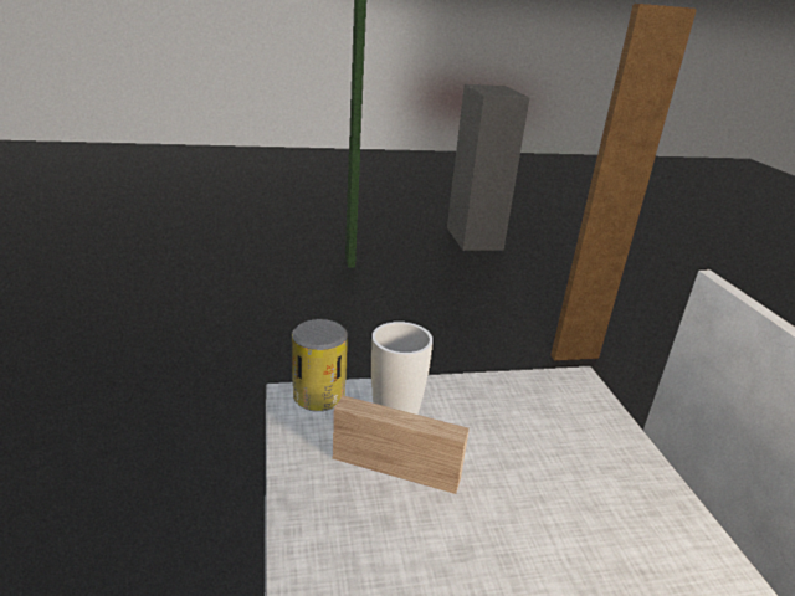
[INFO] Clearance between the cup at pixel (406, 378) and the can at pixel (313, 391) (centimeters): 3.7 cm
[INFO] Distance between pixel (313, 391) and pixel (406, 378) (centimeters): 13.5 cm
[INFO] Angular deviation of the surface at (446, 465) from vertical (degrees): 0°
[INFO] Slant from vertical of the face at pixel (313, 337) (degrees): 90°
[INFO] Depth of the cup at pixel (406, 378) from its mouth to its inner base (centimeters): 12.1 cm
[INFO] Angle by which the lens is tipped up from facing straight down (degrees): 62°
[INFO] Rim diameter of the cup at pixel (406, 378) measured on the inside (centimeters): 7.1 cm
